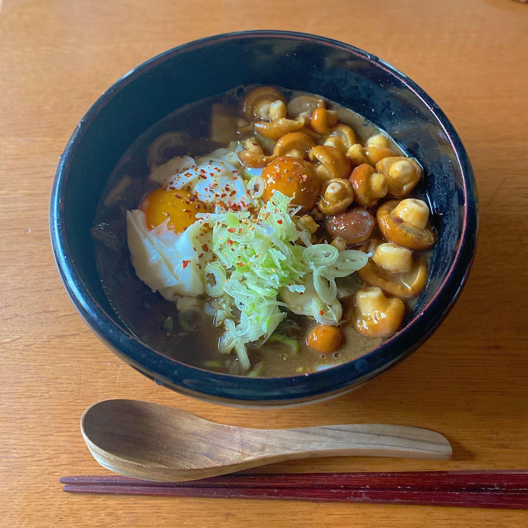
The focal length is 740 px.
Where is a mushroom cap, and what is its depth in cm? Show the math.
Location: (396, 281)
Endpoints: (359, 276), (426, 279)
Span in the image = √((426 - 359)² + (279 - 276)²) = 67 px
Physical span ≈ 3.0 cm
Distance = focal length × physical span / span in the image = 740 × 3.0 / 67 = 33.1 cm
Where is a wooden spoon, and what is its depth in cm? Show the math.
Location: (228, 444)
Endpoints: (86, 439), (450, 447)
Span in the image = √((450 - 86)² + (447 - 439)²) = 364 px
Physical span ≈ 15.2 cm
Distance = focal length × physical span / span in the image = 740 × 15.2 / 364 = 30.9 cm
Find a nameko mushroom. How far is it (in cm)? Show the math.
Location: (406, 223)
Endpoints: (380, 205), (434, 243)
Span in the image = √((434 - 380)² + (243 - 205)²) = 66 px
Physical span ≈ 2.9 cm
Distance = focal length × physical span / span in the image = 740 × 2.9 / 66 = 32.5 cm
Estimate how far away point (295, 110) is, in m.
0.370
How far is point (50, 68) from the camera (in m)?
0.408
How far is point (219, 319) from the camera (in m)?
0.325
